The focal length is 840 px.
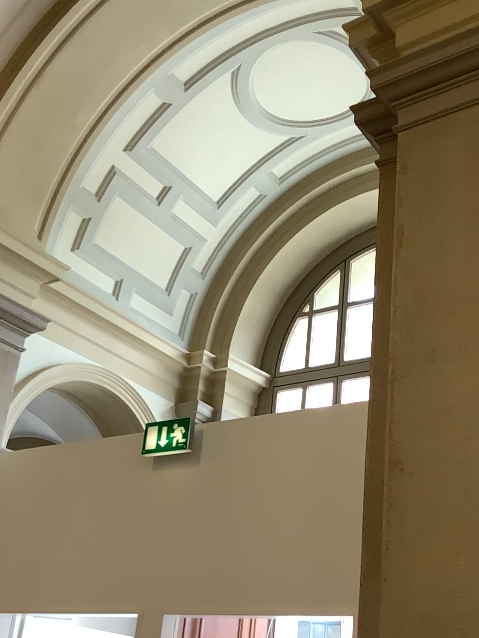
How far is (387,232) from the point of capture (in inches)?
139

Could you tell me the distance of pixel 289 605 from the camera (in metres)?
4.16

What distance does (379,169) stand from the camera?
3695 mm

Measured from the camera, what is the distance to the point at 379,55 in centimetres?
392

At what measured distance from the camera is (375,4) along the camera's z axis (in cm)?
402

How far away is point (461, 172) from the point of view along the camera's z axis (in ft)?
11.2

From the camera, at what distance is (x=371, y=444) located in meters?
3.16

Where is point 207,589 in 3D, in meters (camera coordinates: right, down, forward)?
(-0.18, 1.48, 4.51)

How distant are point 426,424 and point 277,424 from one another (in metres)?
1.75

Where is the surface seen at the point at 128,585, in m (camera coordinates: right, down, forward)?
(-0.65, 1.55, 4.82)

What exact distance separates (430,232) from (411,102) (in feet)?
2.17

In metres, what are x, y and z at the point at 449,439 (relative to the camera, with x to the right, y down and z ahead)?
(0.76, 0.43, 2.95)

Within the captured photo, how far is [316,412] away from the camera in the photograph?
15.0 ft

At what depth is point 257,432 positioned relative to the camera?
478 centimetres
